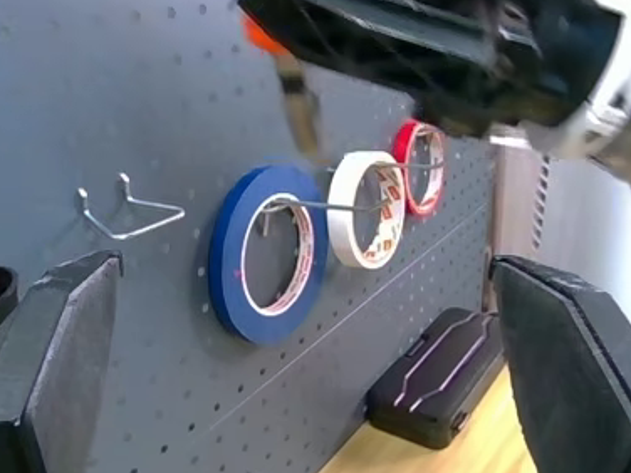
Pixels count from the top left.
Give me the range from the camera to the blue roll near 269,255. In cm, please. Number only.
43.8
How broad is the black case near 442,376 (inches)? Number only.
3.2
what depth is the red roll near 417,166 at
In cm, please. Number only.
59.8
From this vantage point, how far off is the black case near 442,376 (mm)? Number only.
614
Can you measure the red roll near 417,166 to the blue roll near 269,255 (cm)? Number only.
22.4
